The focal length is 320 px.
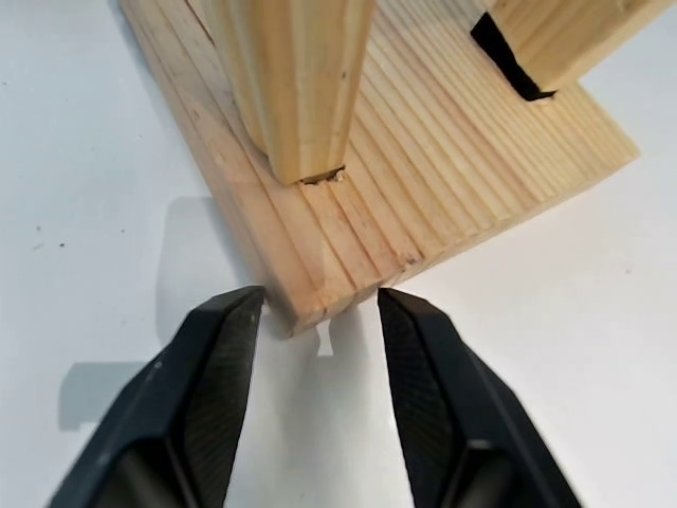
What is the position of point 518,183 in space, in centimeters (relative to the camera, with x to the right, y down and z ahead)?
(7.3, -3.5, 12.7)

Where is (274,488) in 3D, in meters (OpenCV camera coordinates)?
(-0.016, 0.057, 0.086)

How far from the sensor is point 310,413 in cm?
9.4

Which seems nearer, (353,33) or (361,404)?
(353,33)

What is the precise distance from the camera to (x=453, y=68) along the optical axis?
144 millimetres

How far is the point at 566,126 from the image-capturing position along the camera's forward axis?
144mm

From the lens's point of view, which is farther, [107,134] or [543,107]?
[543,107]

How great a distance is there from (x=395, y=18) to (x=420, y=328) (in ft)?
0.491

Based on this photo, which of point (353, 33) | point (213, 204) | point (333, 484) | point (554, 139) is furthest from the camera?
point (554, 139)

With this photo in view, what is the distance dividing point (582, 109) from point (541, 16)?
0.050 metres

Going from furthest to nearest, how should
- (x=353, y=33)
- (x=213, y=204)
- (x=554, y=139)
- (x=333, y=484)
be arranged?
(x=554, y=139), (x=213, y=204), (x=333, y=484), (x=353, y=33)

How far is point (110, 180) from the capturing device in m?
0.106

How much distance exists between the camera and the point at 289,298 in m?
0.092

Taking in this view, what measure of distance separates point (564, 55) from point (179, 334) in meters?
0.166

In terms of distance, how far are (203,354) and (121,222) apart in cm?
6.5

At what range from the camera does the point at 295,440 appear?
3.58 inches

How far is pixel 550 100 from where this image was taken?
14.8 centimetres

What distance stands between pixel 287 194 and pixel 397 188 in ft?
0.129

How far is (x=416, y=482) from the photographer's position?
66 millimetres

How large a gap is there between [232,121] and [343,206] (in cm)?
4.6

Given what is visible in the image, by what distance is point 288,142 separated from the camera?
86 mm

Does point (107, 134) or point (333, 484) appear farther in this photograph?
point (107, 134)

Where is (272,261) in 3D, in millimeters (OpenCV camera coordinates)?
(-18, -3, 94)
